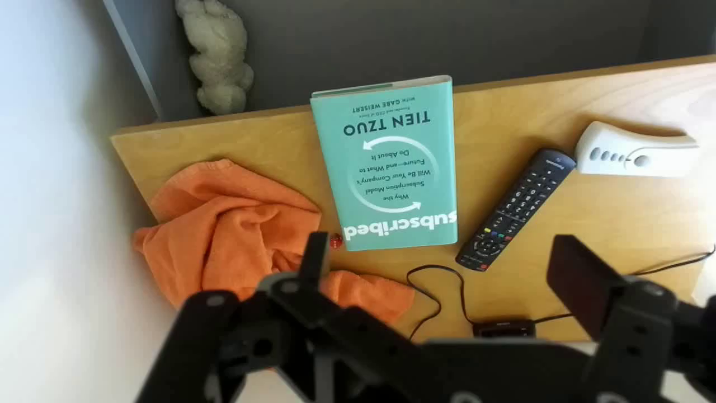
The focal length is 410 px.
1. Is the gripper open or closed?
The gripper is open.
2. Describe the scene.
A wooden surface holds several household items, including a cloth, a book, remotes and a black cable. A fluffy white object sits in a grey area behind it, and black gripper fingers reach in from the bottom.
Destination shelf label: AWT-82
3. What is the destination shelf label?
AWT-82
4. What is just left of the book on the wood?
An orange cloth.
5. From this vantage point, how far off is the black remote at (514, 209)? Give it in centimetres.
53.0 centimeters, roughly.
